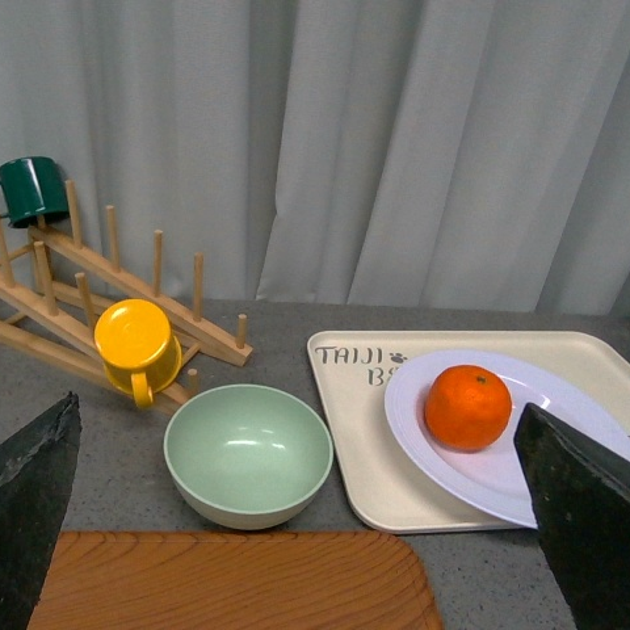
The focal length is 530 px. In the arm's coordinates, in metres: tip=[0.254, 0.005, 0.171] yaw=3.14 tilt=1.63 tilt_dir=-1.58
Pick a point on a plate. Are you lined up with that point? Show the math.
Plate: at (486, 478)
Spot straight below the gripper: below the image
Error right in the image ~ 0.219 m
Error up in the image ~ 0.275 m
Image right, in the arm's axes = (cos(yaw), sin(yaw)) = (cos(3.14), sin(3.14)) = (-1.000, 0.002)
Image up, in the arm's axes = (-sin(yaw), cos(yaw)) = (-0.002, -1.000)
Move = error right * image right + error up * image up = 0.219 * (-1.000, 0.002) + 0.275 * (-0.002, -1.000) = (-0.220, -0.275) m
Goal = tip + move = (0.254, 0.005) + (-0.220, -0.275) = (0.034, -0.270) m
Length of the move = sqrt((-0.220)**2 + (-0.275)**2) = 0.352 m
Lined up (within 0.02 m)? 0.352 >= 0.02, so no
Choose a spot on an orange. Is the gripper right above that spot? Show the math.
Orange: at (469, 406)
Spot straight below the gripper: below the image
Error right in the image ~ 0.196 m
Error up in the image ~ 0.294 m
Image right, in the arm's axes = (cos(yaw), sin(yaw)) = (cos(3.14), sin(3.14)) = (-1.000, 0.002)
Image up, in the arm's axes = (-sin(yaw), cos(yaw)) = (-0.002, -1.000)
Move = error right * image right + error up * image up = 0.196 * (-1.000, 0.002) + 0.294 * (-0.002, -1.000) = (-0.197, -0.294) m
Goal = tip + move = (0.254, 0.005) + (-0.197, -0.294) = (0.057, -0.289) m
Length of the move = sqrt((-0.197)**2 + (-0.294)**2) = 0.354 m
Lined up (within 0.02 m)? 0.354 >= 0.02, so no
